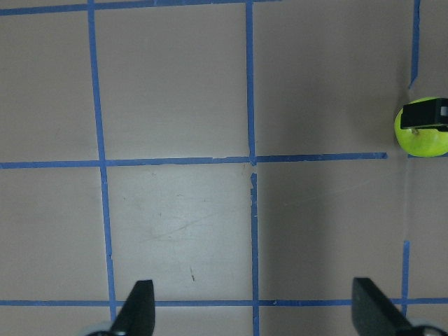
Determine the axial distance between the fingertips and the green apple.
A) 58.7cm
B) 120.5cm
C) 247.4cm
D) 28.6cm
D)
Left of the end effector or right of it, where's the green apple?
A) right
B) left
A)
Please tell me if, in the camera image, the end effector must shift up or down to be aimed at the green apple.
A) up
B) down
A)
